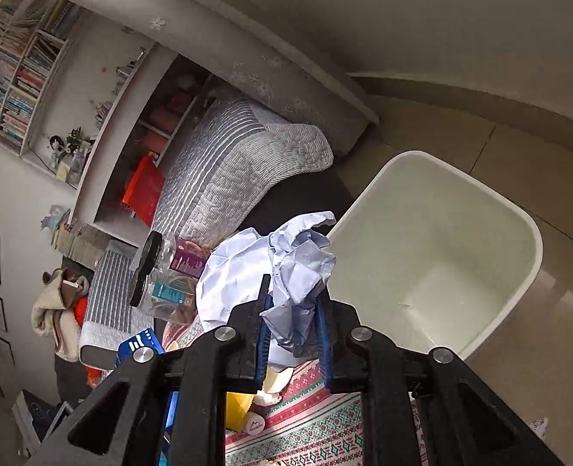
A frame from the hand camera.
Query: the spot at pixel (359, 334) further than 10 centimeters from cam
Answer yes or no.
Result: No
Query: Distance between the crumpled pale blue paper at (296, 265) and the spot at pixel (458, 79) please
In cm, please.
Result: Best guess: 60.1 centimeters.
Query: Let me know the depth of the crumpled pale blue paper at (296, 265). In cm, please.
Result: It's 10.7 centimeters away.
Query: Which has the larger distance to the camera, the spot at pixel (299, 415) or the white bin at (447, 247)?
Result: Looks like the white bin at (447, 247).
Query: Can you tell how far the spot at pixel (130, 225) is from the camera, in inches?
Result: The depth is 47.9 inches.
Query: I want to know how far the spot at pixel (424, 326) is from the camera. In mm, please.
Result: Around 412 millimeters.
